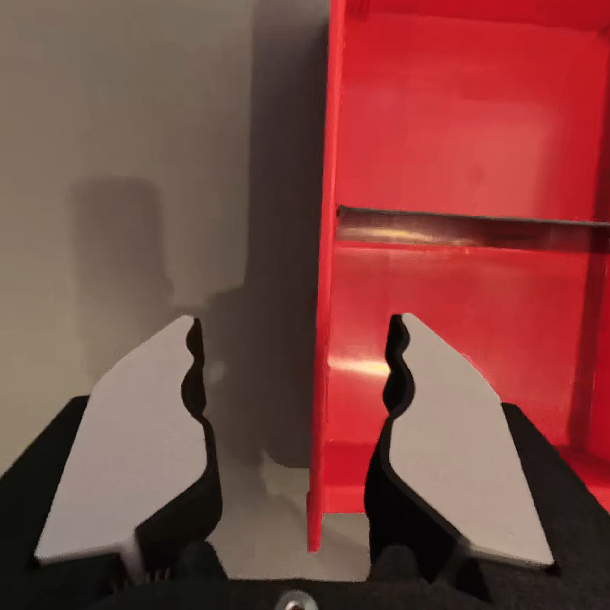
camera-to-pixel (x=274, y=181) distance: 24.4 cm
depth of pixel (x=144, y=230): 23.8 cm
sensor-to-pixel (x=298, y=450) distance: 24.5 cm
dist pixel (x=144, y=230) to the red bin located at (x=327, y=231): 14.6 cm
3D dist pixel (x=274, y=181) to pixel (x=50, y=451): 20.3 cm
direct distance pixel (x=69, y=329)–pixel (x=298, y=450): 16.1 cm
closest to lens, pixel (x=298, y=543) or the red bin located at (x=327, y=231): the red bin located at (x=327, y=231)
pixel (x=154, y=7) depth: 24.0 cm
